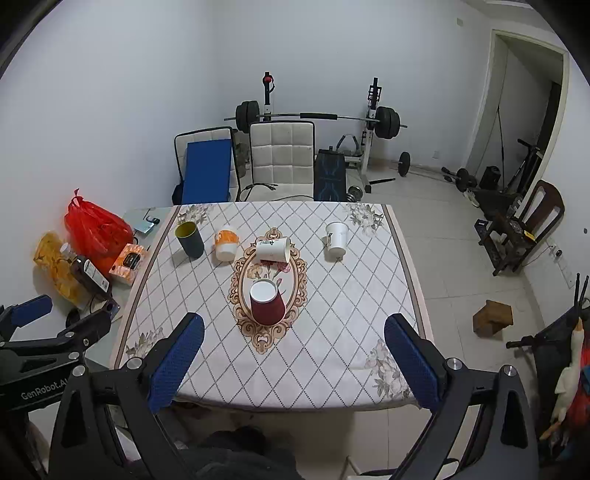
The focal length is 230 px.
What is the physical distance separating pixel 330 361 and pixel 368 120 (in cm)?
210.7

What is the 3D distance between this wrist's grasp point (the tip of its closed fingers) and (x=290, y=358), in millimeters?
429

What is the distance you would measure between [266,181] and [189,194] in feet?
1.710

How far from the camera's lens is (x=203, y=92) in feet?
4.879

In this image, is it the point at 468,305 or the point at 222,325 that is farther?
the point at 468,305

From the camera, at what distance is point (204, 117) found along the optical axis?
1611mm

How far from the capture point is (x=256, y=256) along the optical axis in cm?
66.7

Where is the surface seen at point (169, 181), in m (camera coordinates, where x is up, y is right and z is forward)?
(0.448, -0.807, 1.284)

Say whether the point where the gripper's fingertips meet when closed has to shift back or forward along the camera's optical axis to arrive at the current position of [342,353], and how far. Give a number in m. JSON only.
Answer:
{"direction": "forward", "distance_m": 0.372}

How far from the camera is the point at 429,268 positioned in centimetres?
153.3

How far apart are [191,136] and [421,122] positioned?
2422 mm

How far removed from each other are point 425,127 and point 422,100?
0.347 m

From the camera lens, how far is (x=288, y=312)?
579 millimetres

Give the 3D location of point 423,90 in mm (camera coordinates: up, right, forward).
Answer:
(1757, 1439, 1729)

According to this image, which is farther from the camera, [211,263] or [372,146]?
[372,146]

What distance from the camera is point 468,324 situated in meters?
1.199

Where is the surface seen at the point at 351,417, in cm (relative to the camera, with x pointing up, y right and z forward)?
(-87.0, 30.6, 92.3)

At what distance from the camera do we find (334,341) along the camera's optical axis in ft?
1.714

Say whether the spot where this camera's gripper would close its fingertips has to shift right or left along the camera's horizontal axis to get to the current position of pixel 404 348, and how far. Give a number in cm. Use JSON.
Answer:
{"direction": "right", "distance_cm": 5.1}

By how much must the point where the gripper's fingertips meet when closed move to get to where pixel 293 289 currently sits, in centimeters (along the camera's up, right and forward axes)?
(-7.3, -0.1, 49.3)

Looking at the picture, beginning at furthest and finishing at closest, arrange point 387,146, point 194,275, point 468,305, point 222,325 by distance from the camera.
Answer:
point 387,146
point 468,305
point 194,275
point 222,325

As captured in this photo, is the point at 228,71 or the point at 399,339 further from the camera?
the point at 228,71

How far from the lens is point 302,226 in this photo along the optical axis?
2.560 ft

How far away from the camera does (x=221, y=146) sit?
48.83 inches

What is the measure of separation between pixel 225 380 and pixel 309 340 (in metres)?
0.226

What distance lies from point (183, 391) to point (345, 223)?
73.1cm

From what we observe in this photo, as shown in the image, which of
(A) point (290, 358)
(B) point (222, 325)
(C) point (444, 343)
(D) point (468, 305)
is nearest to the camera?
(A) point (290, 358)
